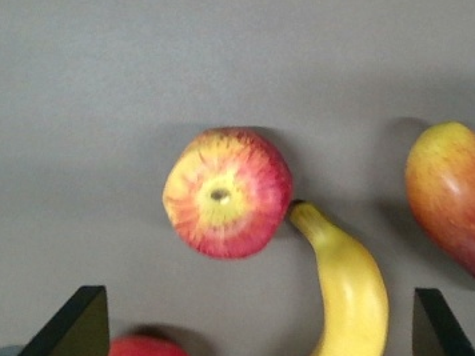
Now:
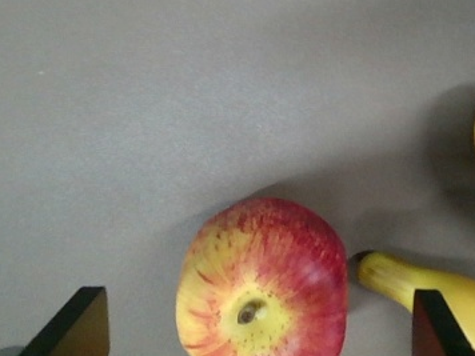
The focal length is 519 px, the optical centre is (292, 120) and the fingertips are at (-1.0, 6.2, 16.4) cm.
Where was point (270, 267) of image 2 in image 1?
[247, 171]
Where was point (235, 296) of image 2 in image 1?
[216, 180]
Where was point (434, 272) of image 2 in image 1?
[342, 232]
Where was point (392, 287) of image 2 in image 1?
[311, 229]
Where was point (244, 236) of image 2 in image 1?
[239, 145]
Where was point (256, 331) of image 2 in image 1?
[217, 209]
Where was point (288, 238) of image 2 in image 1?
[266, 159]
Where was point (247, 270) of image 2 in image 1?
[232, 166]
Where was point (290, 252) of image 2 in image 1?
[263, 168]
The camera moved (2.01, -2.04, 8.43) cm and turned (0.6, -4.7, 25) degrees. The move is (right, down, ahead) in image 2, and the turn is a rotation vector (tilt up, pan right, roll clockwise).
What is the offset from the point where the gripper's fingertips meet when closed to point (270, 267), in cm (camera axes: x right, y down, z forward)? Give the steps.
Match in image 1: (247, 171)
Lens distortion: small
With the camera's turn undone = (247, 171) rotated by (-0.6, 4.7, -25) degrees = (315, 181)
Disparity in y = 181 - 267 = -86 px
Pixels from centre = 181 - 120 = 61 px
Depth = (focal length × move down - pixels from centre × move ahead) / disparity = (519 × (-2.04) - 61 × 8.43) / (-86) = (-1058.76 - 514.23) / (-86) = -1572.99 / (-86) = 18.3 cm
Right of the camera = (x - centre x) × depth / focal length = (270 - 292) × 18.3 / 519 = -0.8 cm
Down from the camera = (y - centre y) × depth / focal length = (267 - 120) × 18.3 / 519 = 5.2 cm
From the fingertips = (right, down, depth) - fingertips = (-0.8, 5.2, 18.3) - (-1.0, 6.2, 16.4) = (0.2, -1.0, 1.9) cm
Is that point where the fingertips would close? no
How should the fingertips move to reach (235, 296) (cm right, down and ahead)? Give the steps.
Match in image 1: (216, 180)
Lens distortion: small
With the camera's turn undone = (216, 180) rotated by (-0.6, 4.7, -25) degrees = (291, 202)
Disparity in y = 202 - 296 = -94 px
Pixels from centre = 202 - 120 = 82 px
Depth = (focal length × move down - pixels from centre × move ahead) / disparity = (519 × (-2.04) - 82 × 8.43) / (-94) = (-1058.76 - 691.26) / (-94) = -1750.02 / (-94) = 18.6 cm
Right of the camera = (x - centre x) × depth / focal length = (235 - 292) × 18.6 / 519 = -2.0 cm
Down from the camera = (y - centre y) × depth / focal length = (296 - 120) × 18.6 / 519 = 6.3 cm
From the fingertips = (right, down, depth) - fingertips = (-2.0, 6.3, 18.6) - (-1.0, 6.2, 16.4) = (-1.0, 0.1, 2.2) cm
Is that point where the fingertips would close? no
